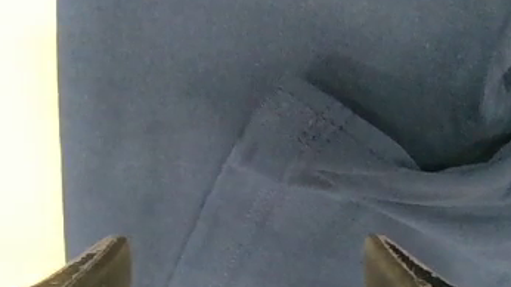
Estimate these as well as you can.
Operator: Tell me the distance from the viewpoint to the puckered hem seen at x=282, y=130. Give it in centimeters. Tell me briefly.
Robot: About 18.4 cm.
